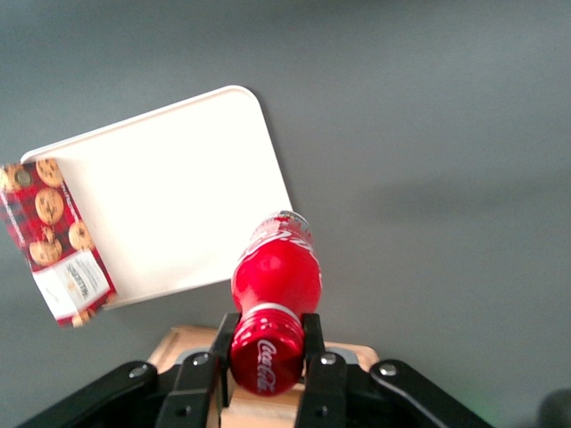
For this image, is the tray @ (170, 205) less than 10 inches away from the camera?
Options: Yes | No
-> No
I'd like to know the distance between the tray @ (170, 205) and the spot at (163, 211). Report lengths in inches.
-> 0.6 inches
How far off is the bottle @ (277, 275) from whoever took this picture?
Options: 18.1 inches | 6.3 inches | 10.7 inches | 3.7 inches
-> 6.3 inches
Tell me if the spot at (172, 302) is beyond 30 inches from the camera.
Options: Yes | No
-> No
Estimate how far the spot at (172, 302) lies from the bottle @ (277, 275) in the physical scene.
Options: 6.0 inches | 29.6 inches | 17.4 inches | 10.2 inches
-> 17.4 inches
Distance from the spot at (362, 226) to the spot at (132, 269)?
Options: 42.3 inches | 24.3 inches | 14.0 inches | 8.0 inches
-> 14.0 inches
